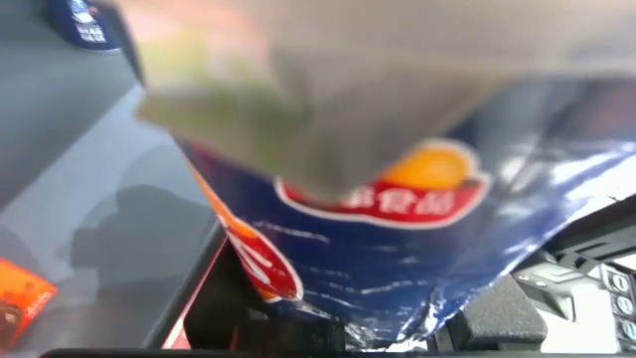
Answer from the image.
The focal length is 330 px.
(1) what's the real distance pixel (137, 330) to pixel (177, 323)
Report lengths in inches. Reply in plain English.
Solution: Pixel (137, 330) and pixel (177, 323) are 0.8 inches apart.
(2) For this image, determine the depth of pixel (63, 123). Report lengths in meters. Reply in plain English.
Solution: In this image, the depth of pixel (63, 123) is roughly 0.237 meters.
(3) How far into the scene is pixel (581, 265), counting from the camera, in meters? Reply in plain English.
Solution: Measured from the camera, pixel (581, 265) is 0.445 meters away.
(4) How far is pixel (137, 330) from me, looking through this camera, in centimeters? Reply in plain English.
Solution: Along the camera's viewing axis, pixel (137, 330) is 18.7 centimeters out.
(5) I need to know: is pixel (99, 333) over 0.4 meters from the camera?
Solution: No
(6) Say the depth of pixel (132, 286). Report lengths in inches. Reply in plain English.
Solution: Relative to the camera, pixel (132, 286) sits at a depth of 7.8 inches.
